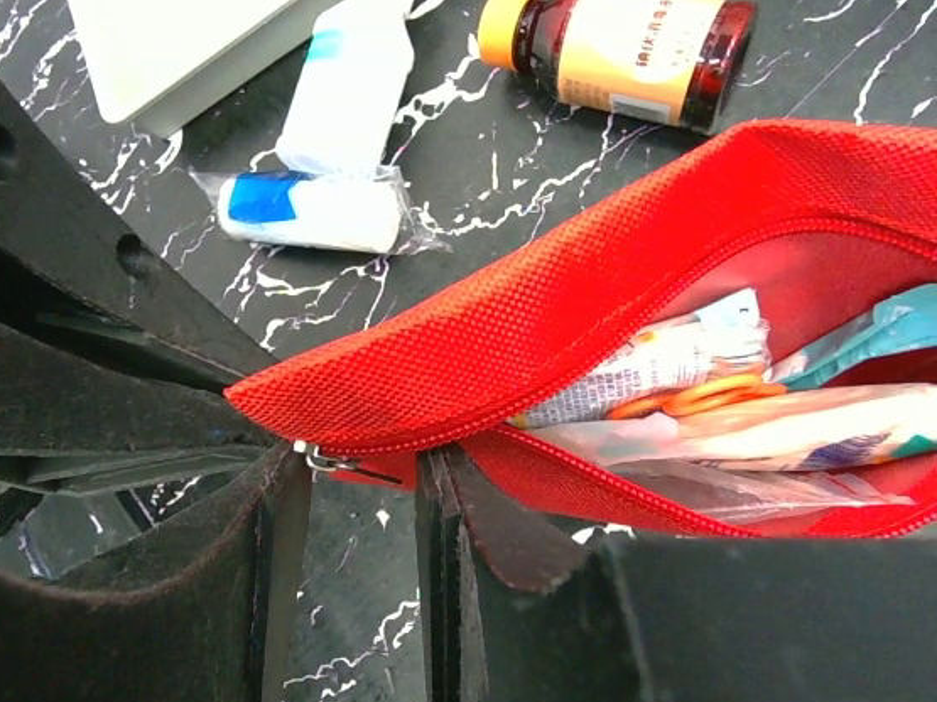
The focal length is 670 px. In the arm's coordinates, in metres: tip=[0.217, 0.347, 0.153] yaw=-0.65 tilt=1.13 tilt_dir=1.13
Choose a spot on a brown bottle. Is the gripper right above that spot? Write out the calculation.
Brown bottle: at (650, 54)
Spot straight below the gripper: (361, 443)
Error right in the image ≈ 0.069 m
Error up in the image ≈ 0.140 m
Image right, in the arm's axes = (cos(yaw), sin(yaw)) = (cos(-0.65), sin(-0.65)) = (0.796, -0.605)
Image up, in the arm's axes = (-sin(yaw), cos(yaw)) = (0.605, 0.796)
Move = error right × image right + error up × image up = 0.069 × (0.796, -0.605) + 0.140 × (0.605, 0.796) = (0.140, 0.070) m
Goal = tip + move = (0.217, 0.347) + (0.140, 0.070) = (0.357, 0.417) m
Length of the move = √(0.140² + 0.070²) = 0.157 m
Lined up (within 0.02 m)? 0.157 ≥ 0.02, so no
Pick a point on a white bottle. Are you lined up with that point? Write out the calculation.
White bottle: at (360, 54)
Spot straight below the gripper: (361, 443)
Error right in the image ≈ -0.044 m
Error up in the image ≈ 0.172 m
Image right, in the arm's axes = (cos(yaw), sin(yaw)) = (cos(-0.65), sin(-0.65)) = (0.796, -0.605)
Image up, in the arm's axes = (-sin(yaw), cos(yaw)) = (0.605, 0.796)
Move = error right × image right + error up × image up = -0.044 × (0.796, -0.605) + 0.172 × (0.605, 0.796) = (0.069, 0.164) m
Goal = tip + move = (0.217, 0.347) + (0.069, 0.164) = (0.286, 0.511) m
Length of the move = √(0.069² + 0.164²) = 0.178 m
Lined up (within 0.02 m)? 0.178 ≥ 0.02, so no
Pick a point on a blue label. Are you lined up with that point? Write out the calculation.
Blue label: at (259, 198)
Spot straight below the gripper: (361, 443)
Error right in the image ≈ -0.098 m
Error up in the image ≈ 0.121 m
Image right, in the arm's axes = (cos(yaw), sin(yaw)) = (cos(-0.65), sin(-0.65)) = (0.796, -0.605)
Image up, in the arm's axes = (-sin(yaw), cos(yaw)) = (0.605, 0.796)
Move = error right × image right + error up × image up = -0.098 × (0.796, -0.605) + 0.121 × (0.605, 0.796) = (-0.005, 0.156) m
Goal = tip + move = (0.217, 0.347) + (-0.005, 0.156) = (0.212, 0.503) m
Length of the move = √((-0.005)² + 0.156²) = 0.156 m
Lined up (within 0.02 m)? 0.156 ≥ 0.02, so no
